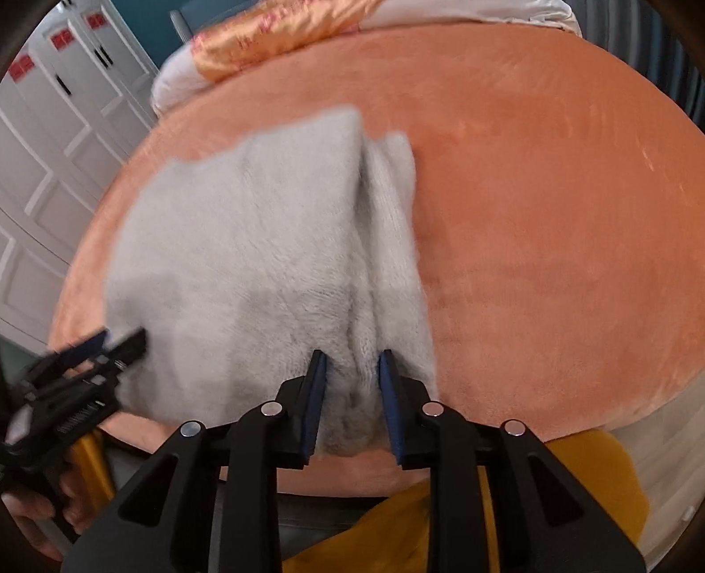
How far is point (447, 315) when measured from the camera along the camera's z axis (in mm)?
158

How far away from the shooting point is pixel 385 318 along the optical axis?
13.3cm

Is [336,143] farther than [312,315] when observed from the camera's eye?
Yes

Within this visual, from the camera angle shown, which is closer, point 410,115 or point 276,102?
point 410,115

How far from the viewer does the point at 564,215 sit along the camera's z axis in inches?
6.30

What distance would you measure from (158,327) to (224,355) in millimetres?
64

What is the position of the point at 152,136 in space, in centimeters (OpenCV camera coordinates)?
(-74.4, -55.6, 69.0)

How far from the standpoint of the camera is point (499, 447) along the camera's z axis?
0.06 metres

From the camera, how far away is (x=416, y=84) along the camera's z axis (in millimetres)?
300

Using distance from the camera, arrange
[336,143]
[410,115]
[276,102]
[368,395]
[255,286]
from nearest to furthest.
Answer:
[368,395] < [255,286] < [336,143] < [410,115] < [276,102]

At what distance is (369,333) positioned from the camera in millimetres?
126

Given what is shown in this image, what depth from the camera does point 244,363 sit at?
0.13m

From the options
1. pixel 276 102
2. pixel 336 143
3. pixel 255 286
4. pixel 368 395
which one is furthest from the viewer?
pixel 276 102

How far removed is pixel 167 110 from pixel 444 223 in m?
1.26

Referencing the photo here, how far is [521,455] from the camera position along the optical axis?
0.05 meters

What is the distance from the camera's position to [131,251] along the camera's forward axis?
176mm

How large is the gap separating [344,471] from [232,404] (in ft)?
0.26

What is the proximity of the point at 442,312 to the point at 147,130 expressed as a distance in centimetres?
209.7

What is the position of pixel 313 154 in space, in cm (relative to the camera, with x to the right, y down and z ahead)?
(-2.6, -8.8, 16.6)

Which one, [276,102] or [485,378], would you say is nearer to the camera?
[485,378]

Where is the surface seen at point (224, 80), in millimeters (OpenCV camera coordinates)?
(-469, -752, 703)

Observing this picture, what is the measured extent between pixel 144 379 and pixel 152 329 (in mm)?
35

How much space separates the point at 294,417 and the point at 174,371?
10.8 cm
